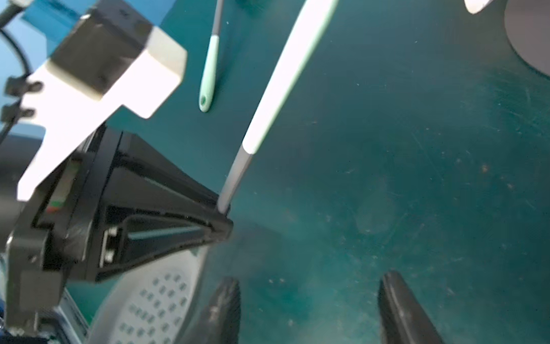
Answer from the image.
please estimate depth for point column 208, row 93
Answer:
47.7 cm
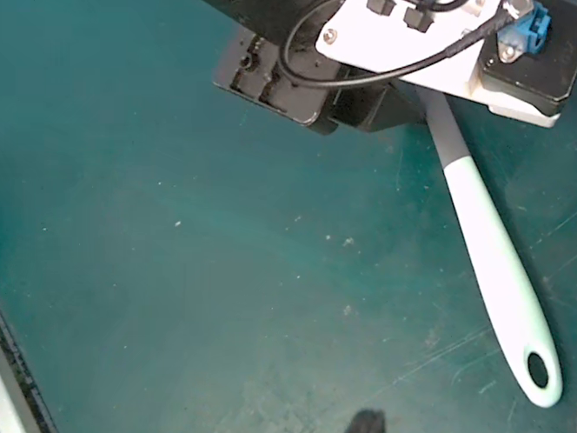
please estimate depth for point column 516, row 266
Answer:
25.2 cm
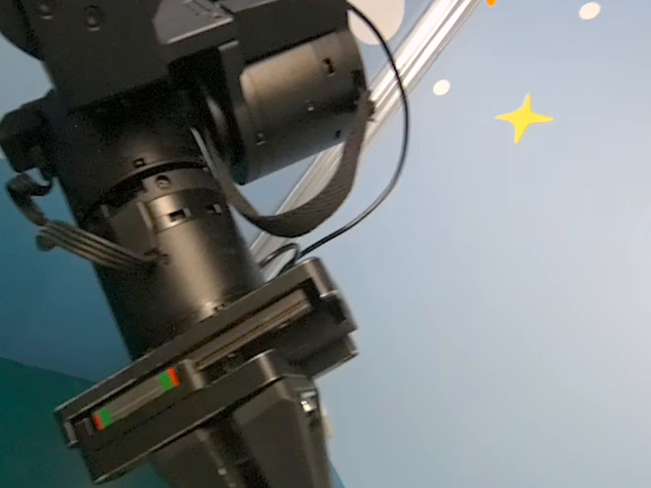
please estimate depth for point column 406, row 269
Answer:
76.5 cm
